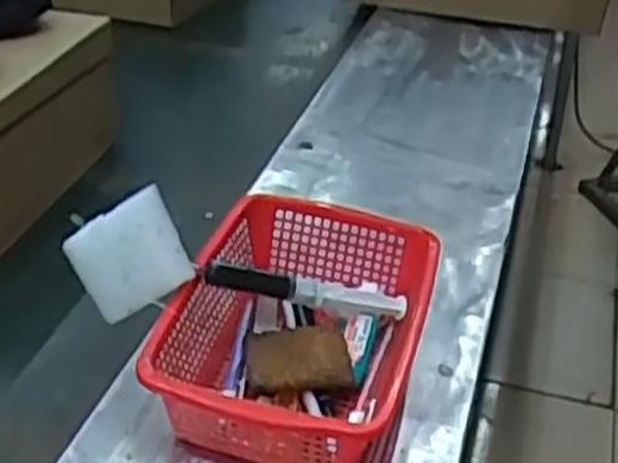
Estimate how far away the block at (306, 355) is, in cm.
59.6
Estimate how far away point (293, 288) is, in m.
0.617
